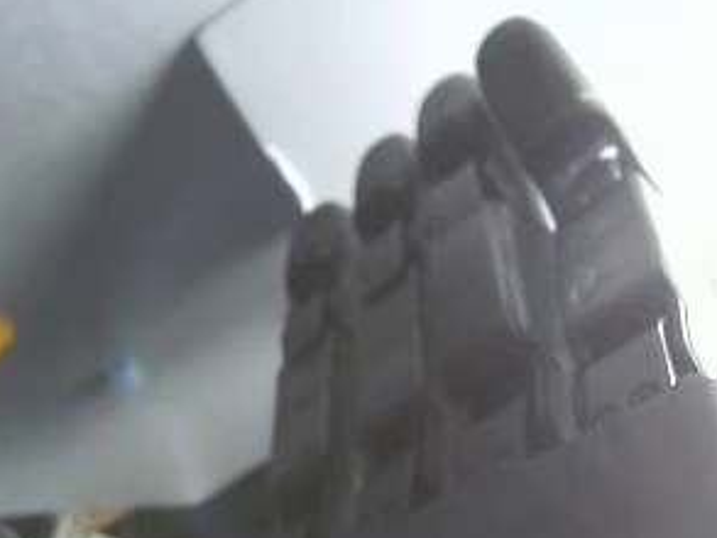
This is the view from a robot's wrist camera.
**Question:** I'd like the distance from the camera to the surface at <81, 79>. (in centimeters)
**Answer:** 26.8 cm.

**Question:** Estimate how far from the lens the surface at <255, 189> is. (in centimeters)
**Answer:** 38.5 cm.

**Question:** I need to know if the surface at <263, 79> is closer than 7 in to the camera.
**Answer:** No.

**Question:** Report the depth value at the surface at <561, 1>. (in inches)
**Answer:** 9.7 in.

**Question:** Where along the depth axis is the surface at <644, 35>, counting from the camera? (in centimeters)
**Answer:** 23.7 cm.

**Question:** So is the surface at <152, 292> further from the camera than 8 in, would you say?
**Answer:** Yes.

